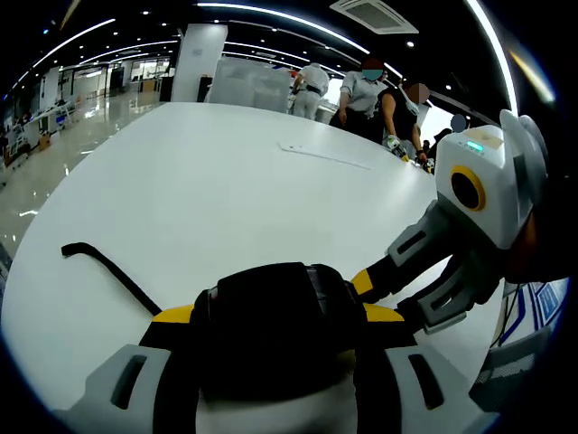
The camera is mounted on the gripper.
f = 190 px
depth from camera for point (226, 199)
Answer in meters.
Roughly 0.237 m.

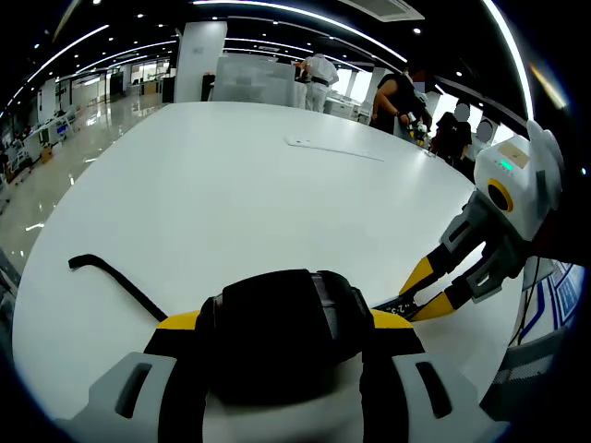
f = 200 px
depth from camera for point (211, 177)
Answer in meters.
Roughly 0.262 m.

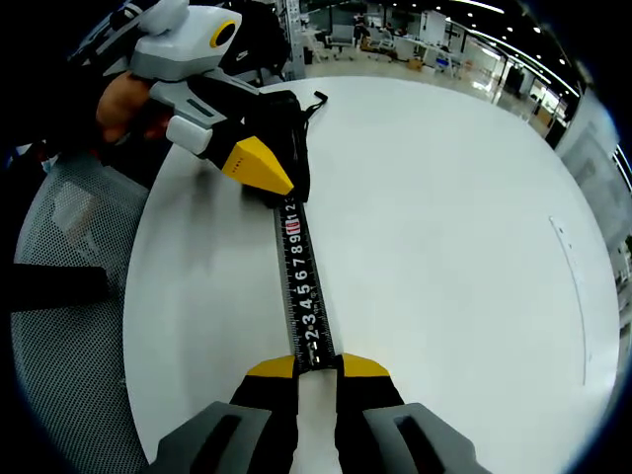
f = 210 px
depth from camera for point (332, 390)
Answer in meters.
Roughly 0.112 m.

